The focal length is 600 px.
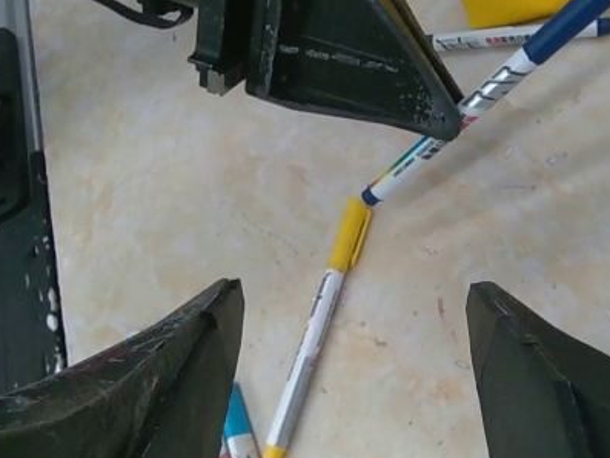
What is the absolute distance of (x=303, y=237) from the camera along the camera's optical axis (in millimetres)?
348

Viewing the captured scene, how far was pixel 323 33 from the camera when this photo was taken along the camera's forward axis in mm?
232

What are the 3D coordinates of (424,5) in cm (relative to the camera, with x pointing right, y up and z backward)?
(7.7, 14.3, -37.4)

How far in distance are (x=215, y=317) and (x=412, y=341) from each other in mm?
188

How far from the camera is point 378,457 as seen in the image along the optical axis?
0.284 meters

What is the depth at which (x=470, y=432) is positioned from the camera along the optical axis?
27.0 cm

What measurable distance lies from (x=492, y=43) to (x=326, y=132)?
0.111 meters

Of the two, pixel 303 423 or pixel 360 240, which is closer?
pixel 303 423

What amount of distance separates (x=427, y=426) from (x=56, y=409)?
231mm

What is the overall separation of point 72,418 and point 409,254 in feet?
0.839

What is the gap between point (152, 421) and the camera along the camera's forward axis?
0.092 meters

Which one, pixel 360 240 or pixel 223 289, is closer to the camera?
pixel 223 289

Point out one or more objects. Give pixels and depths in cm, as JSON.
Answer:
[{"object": "yellow-capped pen", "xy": [318, 332], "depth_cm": 31.2}]

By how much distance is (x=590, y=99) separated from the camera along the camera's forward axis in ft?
0.996

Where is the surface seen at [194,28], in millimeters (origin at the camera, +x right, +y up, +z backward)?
(-82, 151, -460)

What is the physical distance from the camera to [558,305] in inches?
10.75

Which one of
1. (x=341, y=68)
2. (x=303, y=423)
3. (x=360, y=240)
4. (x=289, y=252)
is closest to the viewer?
(x=341, y=68)

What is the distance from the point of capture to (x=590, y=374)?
0.086m
